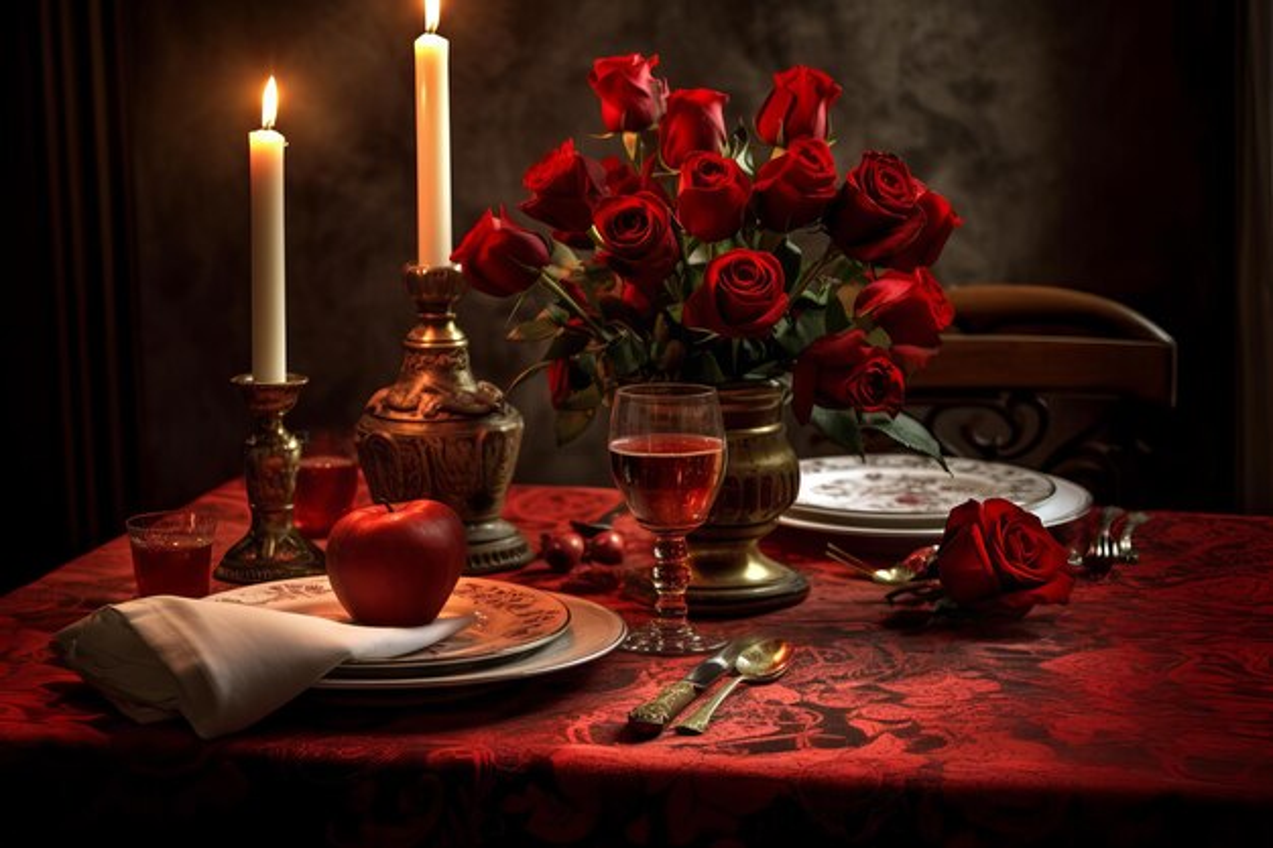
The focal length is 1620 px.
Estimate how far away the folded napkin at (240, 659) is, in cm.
103.9
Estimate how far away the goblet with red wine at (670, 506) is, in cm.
118.1
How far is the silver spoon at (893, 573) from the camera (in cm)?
141.5
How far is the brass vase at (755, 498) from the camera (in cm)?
137.1
